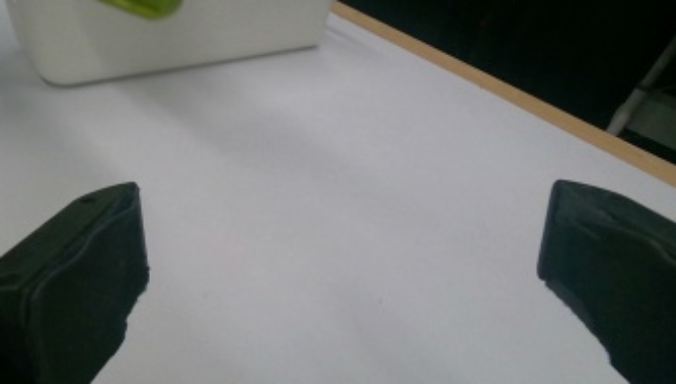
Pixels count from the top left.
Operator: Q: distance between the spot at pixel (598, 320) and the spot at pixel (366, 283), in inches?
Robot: Approx. 5.9 in.
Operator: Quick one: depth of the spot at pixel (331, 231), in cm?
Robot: Approx. 25.0 cm.
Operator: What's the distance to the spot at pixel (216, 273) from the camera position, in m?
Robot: Approx. 0.209 m.
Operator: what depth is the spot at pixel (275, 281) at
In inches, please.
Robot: Approx. 8.4 in.
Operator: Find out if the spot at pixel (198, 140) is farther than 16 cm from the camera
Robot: Yes.
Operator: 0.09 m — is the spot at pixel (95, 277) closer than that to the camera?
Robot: Yes.
